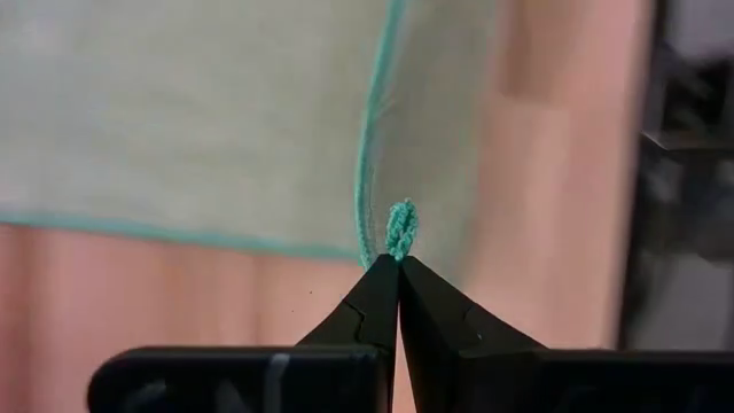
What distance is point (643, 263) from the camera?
0.848ft

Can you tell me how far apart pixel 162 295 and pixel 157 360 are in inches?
6.77

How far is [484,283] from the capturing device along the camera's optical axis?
0.744ft

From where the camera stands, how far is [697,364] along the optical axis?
0.115ft

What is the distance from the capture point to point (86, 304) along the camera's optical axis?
17.3cm

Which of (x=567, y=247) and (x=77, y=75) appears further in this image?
(x=567, y=247)

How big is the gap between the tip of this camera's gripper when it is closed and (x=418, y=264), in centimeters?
1.4

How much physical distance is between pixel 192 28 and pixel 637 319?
0.33m

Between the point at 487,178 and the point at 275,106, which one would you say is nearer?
the point at 275,106

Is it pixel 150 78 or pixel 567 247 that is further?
pixel 567 247

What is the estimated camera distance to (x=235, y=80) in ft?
0.59

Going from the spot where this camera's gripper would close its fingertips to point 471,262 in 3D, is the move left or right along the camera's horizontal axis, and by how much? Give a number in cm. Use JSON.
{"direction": "right", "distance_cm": 5.1}

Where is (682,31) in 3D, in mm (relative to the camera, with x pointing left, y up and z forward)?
(-211, 120, 248)

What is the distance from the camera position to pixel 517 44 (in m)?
0.22

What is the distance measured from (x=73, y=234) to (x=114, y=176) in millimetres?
32

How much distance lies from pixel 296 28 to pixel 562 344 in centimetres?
25.3

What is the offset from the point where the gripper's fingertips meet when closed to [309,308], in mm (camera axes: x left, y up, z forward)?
(43, -34, 91)

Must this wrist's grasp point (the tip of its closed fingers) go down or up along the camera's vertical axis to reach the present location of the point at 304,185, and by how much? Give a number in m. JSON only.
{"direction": "up", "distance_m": 0.032}

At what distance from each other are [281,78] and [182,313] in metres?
0.13

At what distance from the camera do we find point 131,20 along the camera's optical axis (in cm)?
16.8

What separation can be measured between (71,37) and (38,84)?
2.5 cm

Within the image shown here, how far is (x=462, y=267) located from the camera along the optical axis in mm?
222

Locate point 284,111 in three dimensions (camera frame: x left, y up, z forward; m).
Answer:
(0.043, 0.050, 0.188)

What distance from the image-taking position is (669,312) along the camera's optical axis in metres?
0.27

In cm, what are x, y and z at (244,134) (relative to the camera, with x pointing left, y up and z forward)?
(6.2, 3.7, 18.5)
